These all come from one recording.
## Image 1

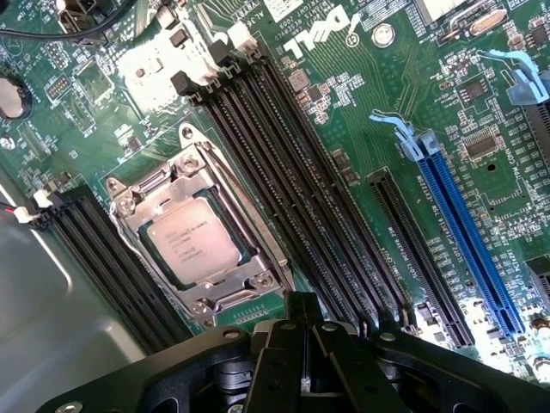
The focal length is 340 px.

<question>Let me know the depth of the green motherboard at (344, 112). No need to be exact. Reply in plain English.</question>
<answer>Somewhere near 14 centimetres.</answer>
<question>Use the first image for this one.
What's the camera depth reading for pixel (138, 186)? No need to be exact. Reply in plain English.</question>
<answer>Estimated at 17 centimetres.</answer>
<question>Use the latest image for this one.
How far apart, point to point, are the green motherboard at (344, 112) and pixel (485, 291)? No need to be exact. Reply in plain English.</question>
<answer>Looks like 10 centimetres.</answer>
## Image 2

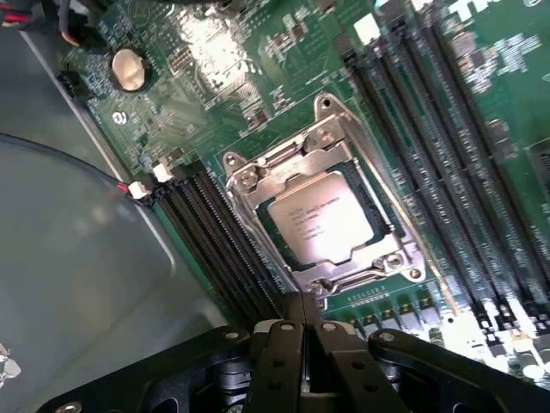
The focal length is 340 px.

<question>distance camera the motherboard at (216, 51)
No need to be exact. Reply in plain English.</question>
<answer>It's roughly 16 centimetres from the lens.</answer>
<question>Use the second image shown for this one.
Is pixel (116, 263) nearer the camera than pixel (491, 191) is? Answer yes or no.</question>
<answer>no</answer>
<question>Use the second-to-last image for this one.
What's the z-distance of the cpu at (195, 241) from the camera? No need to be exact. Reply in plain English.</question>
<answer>Roughly 17 centimetres.</answer>
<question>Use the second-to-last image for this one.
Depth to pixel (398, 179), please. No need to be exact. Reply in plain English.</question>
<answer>I'd estimate 15 centimetres.</answer>
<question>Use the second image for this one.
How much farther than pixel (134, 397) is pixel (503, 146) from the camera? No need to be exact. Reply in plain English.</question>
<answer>Pixel (503, 146) is farther by 7 centimetres.</answer>
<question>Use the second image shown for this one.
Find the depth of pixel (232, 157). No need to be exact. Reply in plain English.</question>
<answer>About 18 centimetres.</answer>
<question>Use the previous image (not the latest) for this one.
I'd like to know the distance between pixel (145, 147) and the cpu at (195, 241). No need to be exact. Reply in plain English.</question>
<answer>Around 5 centimetres.</answer>
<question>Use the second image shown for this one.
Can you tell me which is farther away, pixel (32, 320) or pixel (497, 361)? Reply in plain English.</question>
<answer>It would be pixel (497, 361).</answer>
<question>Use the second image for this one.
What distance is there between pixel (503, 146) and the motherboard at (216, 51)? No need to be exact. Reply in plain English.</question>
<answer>Approximately 14 centimetres.</answer>
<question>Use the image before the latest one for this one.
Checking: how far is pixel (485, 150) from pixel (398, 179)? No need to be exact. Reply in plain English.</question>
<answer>It comes to 3 centimetres.</answer>
